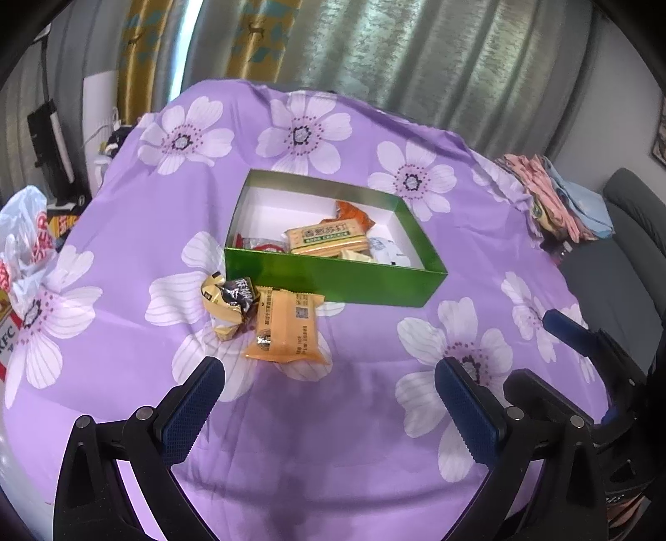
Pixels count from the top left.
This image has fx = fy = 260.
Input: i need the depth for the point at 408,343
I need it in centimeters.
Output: 30.1
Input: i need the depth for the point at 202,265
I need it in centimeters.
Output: 28.6
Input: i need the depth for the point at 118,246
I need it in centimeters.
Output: 26.3
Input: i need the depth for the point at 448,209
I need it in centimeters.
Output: 59.8
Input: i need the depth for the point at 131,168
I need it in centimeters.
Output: 35.2
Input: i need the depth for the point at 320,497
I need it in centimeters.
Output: 15.6
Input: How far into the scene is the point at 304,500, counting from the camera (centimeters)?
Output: 15.2
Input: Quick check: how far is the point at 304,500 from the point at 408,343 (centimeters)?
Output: 21.5
